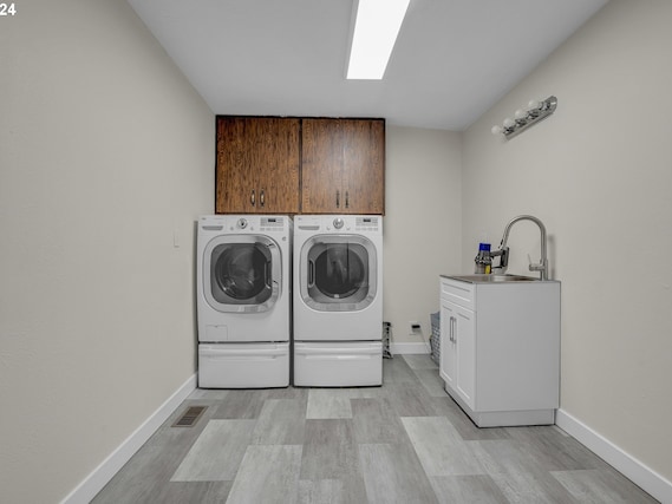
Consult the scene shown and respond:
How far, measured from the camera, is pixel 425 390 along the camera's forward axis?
2695mm

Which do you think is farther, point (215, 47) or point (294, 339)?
point (294, 339)

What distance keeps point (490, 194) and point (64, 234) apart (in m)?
2.88

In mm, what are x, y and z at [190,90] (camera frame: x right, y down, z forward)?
(-1067, -1188, 2692)

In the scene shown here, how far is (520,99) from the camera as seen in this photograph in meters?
2.59

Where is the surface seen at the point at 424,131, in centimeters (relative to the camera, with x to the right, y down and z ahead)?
(89, -121, 367)

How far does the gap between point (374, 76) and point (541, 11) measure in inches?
41.4

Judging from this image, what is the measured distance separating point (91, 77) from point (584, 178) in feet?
7.92

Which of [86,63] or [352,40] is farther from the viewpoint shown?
[352,40]

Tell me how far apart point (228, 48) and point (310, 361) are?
2183 millimetres

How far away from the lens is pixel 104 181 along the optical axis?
1643 millimetres

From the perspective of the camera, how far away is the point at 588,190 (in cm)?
190

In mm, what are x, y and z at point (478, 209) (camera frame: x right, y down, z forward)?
(1290, -383, 3276)

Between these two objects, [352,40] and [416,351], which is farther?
[416,351]

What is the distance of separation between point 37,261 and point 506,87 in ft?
9.82

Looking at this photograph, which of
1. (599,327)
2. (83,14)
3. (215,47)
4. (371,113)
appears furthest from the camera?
(371,113)

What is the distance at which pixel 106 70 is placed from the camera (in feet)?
5.47

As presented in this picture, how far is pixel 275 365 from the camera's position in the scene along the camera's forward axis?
2740 mm

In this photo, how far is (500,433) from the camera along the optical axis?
2042mm

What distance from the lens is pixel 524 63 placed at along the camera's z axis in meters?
2.33

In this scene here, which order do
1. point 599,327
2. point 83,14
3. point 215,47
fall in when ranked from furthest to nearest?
1. point 215,47
2. point 599,327
3. point 83,14

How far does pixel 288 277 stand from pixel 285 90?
1.43 m

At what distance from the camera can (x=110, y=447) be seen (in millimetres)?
1664
